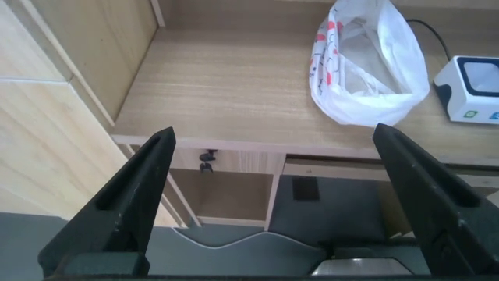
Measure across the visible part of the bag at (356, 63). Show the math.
True size ≈ 20.6 cm
Edge pixels: (310, 63), (425, 63)
Size in the image = 425 - 310 = 115 px
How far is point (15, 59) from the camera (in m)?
0.335
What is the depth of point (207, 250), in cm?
102.3
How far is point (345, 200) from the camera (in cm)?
113.5
